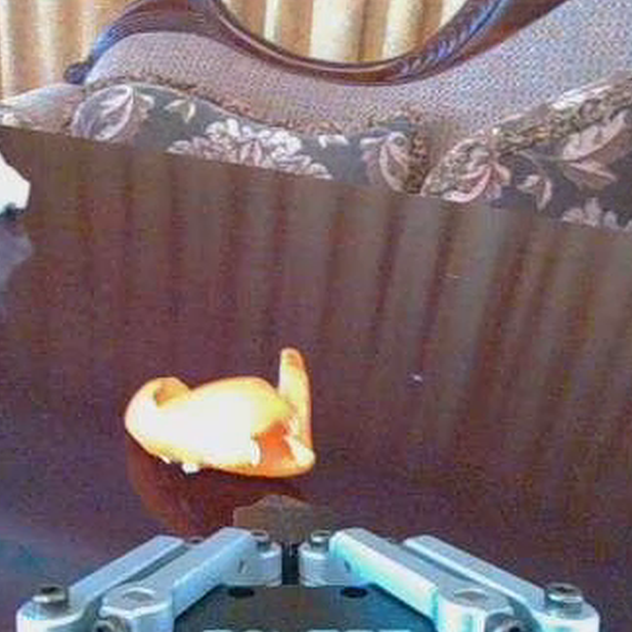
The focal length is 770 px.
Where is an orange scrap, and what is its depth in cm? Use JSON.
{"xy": [222, 421], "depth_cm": 22.5}
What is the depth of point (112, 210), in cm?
42.7
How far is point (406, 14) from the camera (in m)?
1.997
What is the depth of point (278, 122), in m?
1.523
